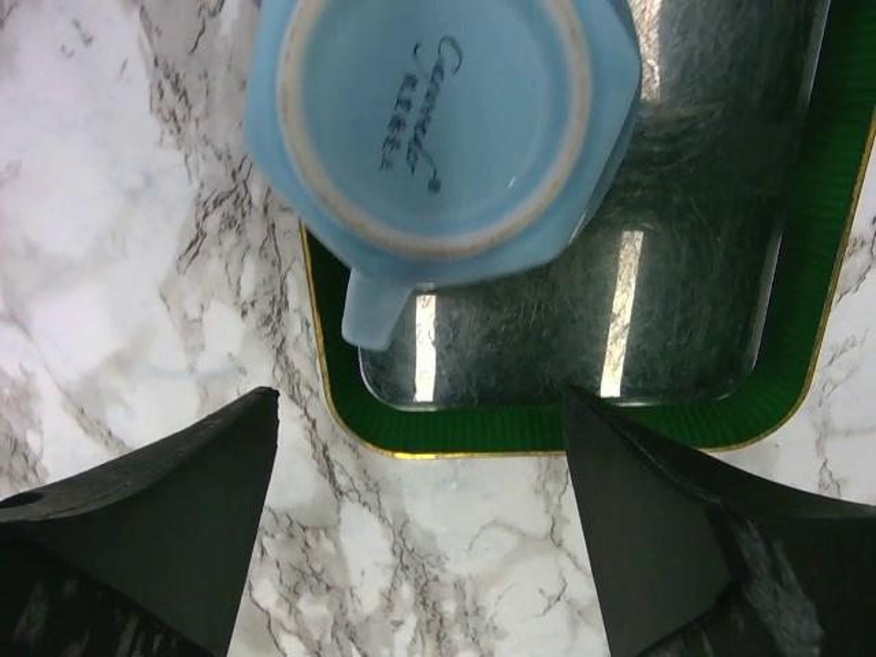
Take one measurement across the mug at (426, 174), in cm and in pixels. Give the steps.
Actual size: about 5.8 cm
Edge pixels: (266, 174), (613, 174)
Size in the image = 613 - 266 = 347 px
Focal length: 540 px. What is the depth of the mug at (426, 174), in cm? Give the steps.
Depth = focal length * actual size / size in the image = 540 * 5.8 / 347 = 9.0 cm
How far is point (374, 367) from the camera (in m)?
0.224
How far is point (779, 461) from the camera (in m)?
0.240
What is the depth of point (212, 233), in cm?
20.7
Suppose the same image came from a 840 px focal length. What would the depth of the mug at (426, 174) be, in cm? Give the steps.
Depth = focal length * actual size / size in the image = 840 * 5.8 / 347 = 14.0 cm
